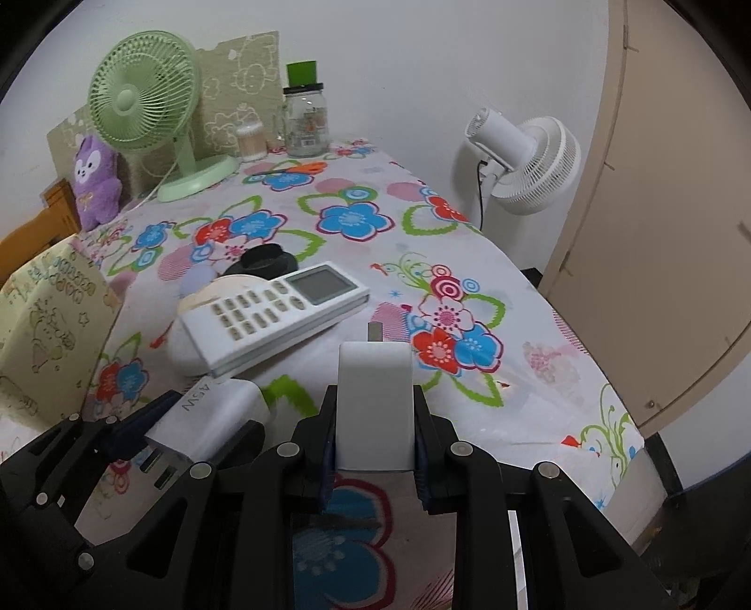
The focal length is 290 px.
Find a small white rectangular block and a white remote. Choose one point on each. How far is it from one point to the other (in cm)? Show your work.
Small white rectangular block: at (374, 392), depth ≈ 9.4 cm
White remote: at (235, 327), depth ≈ 14.0 cm
Offset in the image plane ≈ 7.5 cm
Depth offset = 14.0 - 9.4 = 4.6 cm
Straight-line distance = √(offset in the image plane² + depth offset²) = √(7.5² + 4.6²) = 8.8 cm
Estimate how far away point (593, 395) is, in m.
0.158
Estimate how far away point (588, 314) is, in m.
0.987
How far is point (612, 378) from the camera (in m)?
0.910
